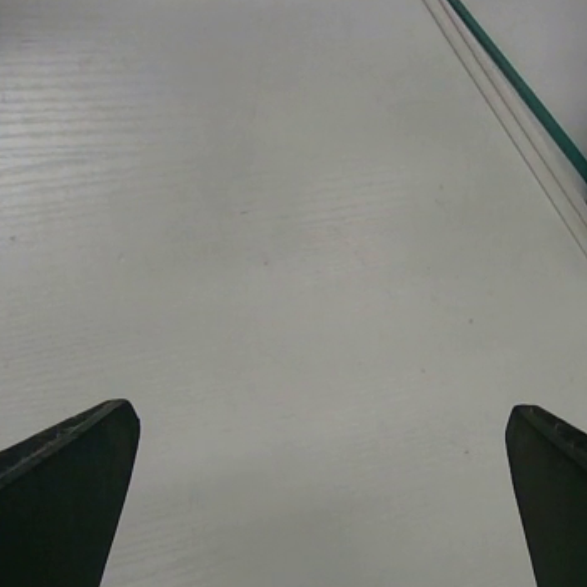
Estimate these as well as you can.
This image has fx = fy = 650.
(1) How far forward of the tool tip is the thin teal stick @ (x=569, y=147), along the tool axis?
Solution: 25 centimeters
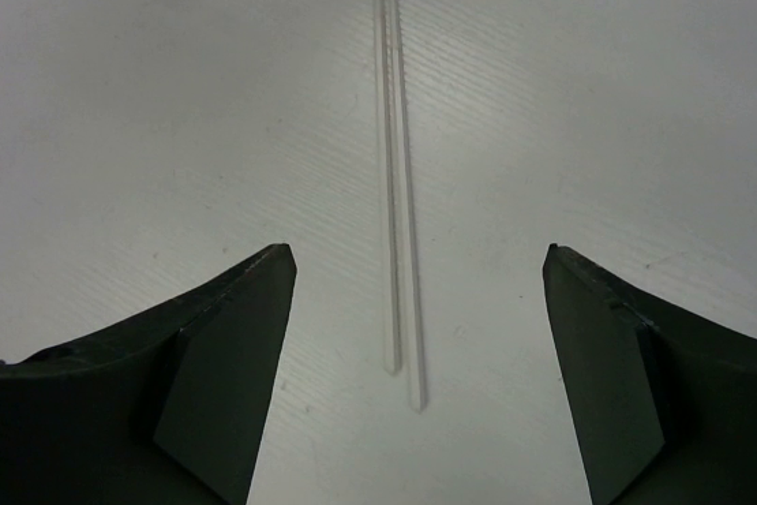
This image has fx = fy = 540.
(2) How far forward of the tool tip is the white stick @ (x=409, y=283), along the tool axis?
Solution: 6 centimeters
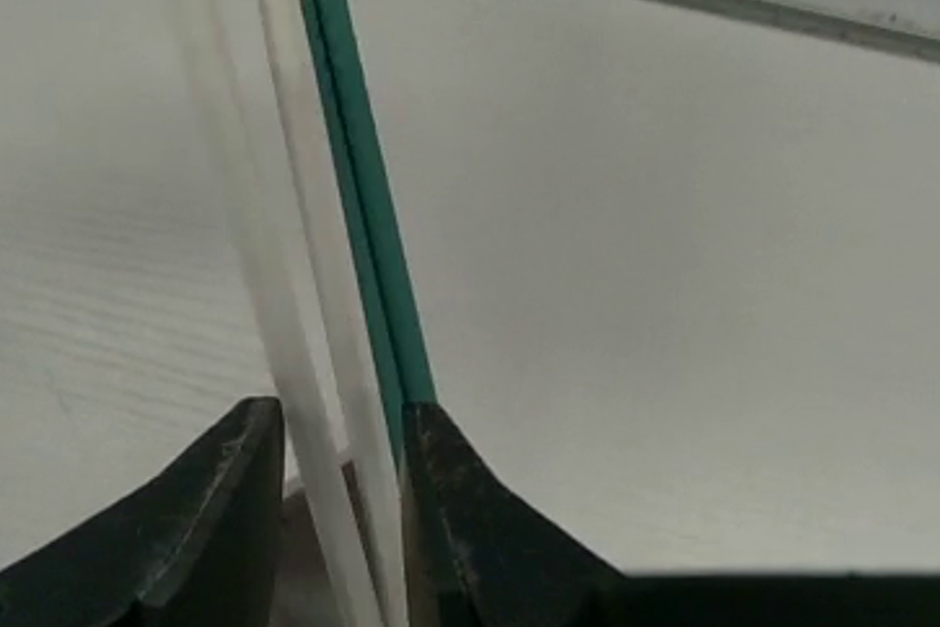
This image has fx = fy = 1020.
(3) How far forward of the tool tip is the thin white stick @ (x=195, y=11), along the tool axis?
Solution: 15 centimeters
